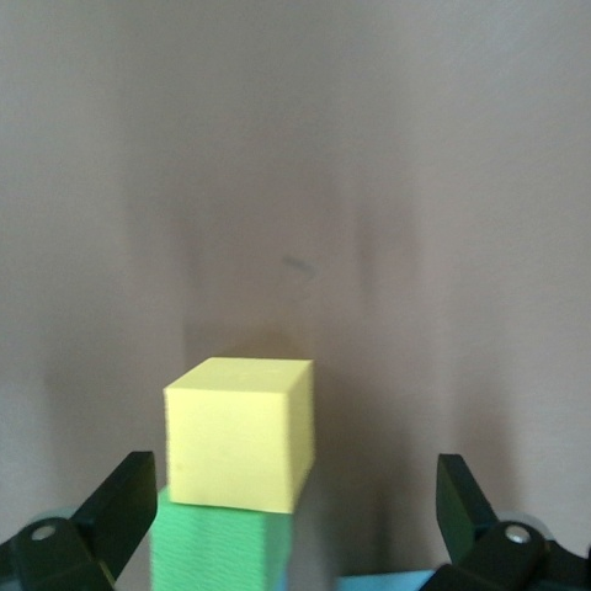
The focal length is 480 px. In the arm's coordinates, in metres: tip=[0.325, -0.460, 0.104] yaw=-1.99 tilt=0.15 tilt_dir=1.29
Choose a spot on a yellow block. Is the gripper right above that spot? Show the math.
Yellow block: at (239, 413)
Going straight down, the gripper lands at: (338, 386)
Offset right in the image ≈ -0.039 m
Offset up in the image ≈ 0.004 m
Image right, in the arm's axes = (cos(yaw), sin(yaw)) = (cos(-1.99), sin(-1.99)) = (-0.407, -0.913)
Image up, in the arm's axes = (-sin(yaw), cos(yaw)) = (0.913, -0.407)
Move = offset right × image right + offset up × image up = -0.039 × (-0.407, -0.913) + 0.004 × (0.913, -0.407) = (0.020, 0.034) m
Goal = tip + move = (0.325, -0.460) + (0.020, 0.034) = (0.345, -0.426) m
Distance to move = √(0.020² + 0.034²) = 0.039 m
Lined up (within 0.02 m)? 0.039 ≥ 0.02, so no
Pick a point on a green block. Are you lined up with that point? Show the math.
Green block: at (206, 548)
Going straight down, the gripper lands at: (338, 386)
Offset right in the image ≈ -0.058 m
Offset up in the image ≈ -0.065 m
Image right, in the arm's axes = (cos(yaw), sin(yaw)) = (cos(-1.99), sin(-1.99)) = (-0.407, -0.913)
Image up, in the arm's axes = (-sin(yaw), cos(yaw)) = (0.913, -0.407)
Move = offset right × image right + offset up × image up = -0.058 × (-0.407, -0.913) + (-0.065) × (0.913, -0.407) = (-0.036, 0.079) m
Goal = tip + move = (0.325, -0.460) + (-0.036, 0.079) = (0.289, -0.381) m
Distance to move = √((-0.036)² + 0.079²) = 0.087 m
Lined up (within 0.02 m)? 0.087 ≥ 0.02, so no
